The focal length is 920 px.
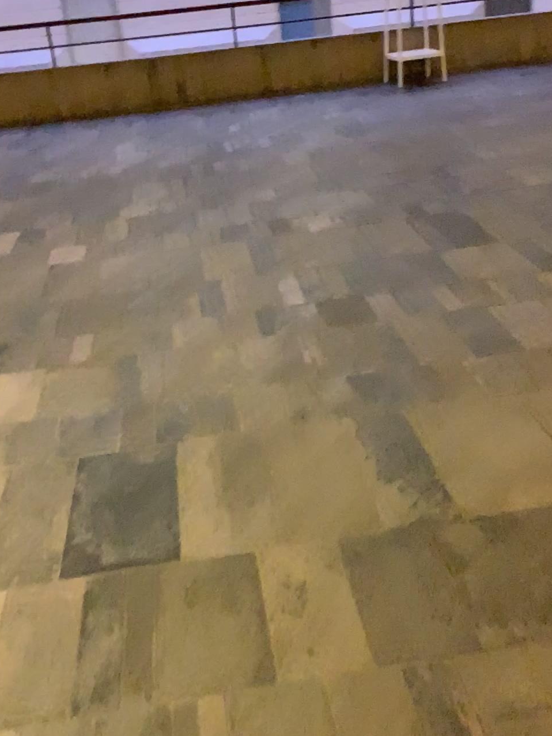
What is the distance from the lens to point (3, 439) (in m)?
3.00

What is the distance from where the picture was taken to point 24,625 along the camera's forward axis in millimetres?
2115

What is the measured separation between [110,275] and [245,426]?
6.11 ft

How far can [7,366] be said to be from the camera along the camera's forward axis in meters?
3.58

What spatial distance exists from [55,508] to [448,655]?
1177 mm

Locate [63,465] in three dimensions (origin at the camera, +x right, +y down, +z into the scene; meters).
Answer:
(-0.64, 0.29, 2.79)

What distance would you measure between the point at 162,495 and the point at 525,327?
1541 mm

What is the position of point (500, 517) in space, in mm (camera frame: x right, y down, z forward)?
(561, 372, 2333)

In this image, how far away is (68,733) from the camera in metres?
1.81

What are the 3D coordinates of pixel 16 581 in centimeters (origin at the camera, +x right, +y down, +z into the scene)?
(-63, 52, 227)

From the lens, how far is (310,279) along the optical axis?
162 inches

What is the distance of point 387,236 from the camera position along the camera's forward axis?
4.61 metres

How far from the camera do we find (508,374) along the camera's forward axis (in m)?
3.02

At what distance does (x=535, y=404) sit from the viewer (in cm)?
283

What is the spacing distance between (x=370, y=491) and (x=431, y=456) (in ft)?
0.78

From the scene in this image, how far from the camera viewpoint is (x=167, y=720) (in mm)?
1817

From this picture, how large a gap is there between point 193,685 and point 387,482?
33.6 inches

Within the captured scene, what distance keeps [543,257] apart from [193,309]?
61.2 inches
